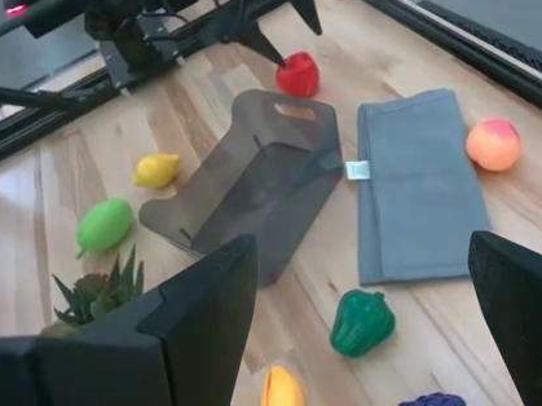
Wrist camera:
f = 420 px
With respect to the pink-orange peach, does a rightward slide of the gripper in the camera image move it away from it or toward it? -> Toward it
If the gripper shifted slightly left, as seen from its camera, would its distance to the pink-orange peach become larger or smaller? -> Larger
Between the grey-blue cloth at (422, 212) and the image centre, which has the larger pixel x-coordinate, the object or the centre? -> The object
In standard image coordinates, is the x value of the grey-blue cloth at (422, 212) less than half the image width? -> No
